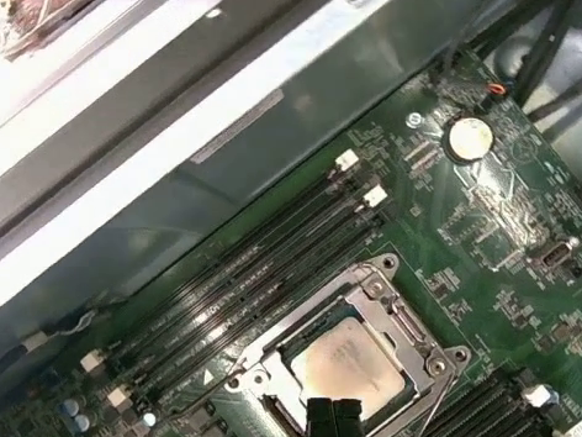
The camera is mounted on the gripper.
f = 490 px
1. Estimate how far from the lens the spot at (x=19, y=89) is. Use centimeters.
27.3 centimetres
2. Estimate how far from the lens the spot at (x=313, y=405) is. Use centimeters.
14.5 centimetres
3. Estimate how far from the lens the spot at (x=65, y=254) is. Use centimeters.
9.0 centimetres
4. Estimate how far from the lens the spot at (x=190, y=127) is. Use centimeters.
8.9 centimetres
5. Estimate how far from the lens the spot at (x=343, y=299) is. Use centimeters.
22.8 centimetres
